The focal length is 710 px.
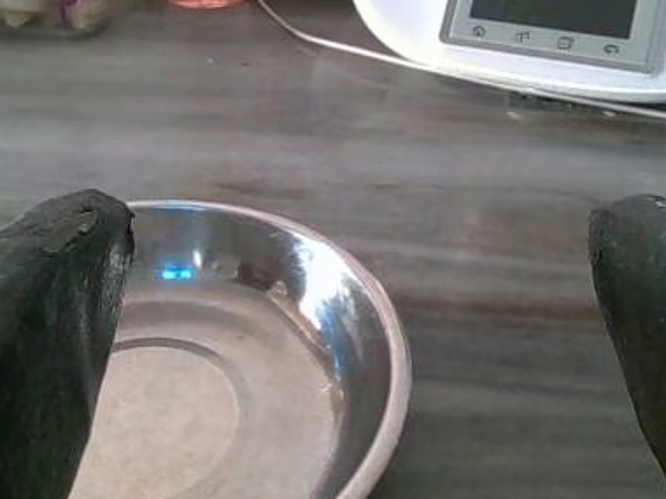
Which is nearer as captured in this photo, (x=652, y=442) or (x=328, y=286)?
(x=652, y=442)

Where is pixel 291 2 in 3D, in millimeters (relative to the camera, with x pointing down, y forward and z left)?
(-207, 578, 34)

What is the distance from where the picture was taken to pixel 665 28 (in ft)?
1.225

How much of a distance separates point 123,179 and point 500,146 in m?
0.196

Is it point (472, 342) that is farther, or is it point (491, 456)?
point (472, 342)

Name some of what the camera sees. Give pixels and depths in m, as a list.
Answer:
- bowl [211, 387]: 0.218 m

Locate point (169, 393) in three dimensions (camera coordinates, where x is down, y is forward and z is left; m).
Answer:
(0.043, 0.219, 0.049)

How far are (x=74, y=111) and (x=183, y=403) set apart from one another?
0.822 ft

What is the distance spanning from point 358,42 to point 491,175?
0.642ft

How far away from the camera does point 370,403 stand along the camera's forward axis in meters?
0.203

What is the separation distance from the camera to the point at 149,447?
0.204 metres

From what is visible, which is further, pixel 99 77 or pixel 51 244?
pixel 99 77

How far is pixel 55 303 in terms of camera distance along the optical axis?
73 millimetres

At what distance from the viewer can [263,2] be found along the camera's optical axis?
0.568 m

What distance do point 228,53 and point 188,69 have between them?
3.8 cm

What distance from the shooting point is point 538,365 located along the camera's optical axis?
24.4 centimetres

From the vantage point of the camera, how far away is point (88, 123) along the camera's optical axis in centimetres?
39.2

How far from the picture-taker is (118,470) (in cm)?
19.9
